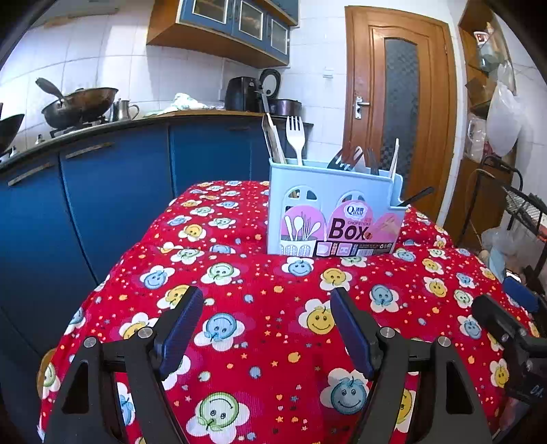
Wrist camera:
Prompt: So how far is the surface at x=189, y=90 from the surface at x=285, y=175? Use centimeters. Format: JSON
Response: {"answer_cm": 129.8}

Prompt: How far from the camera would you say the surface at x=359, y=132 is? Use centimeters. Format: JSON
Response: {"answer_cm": 131.7}

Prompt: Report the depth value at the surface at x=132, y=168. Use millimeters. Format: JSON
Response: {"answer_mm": 527}

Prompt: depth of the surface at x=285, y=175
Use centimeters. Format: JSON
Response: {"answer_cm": 21.7}

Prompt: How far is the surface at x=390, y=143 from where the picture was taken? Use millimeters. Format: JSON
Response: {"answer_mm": 1241}

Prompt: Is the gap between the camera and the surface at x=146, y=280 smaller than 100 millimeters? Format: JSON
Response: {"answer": false}

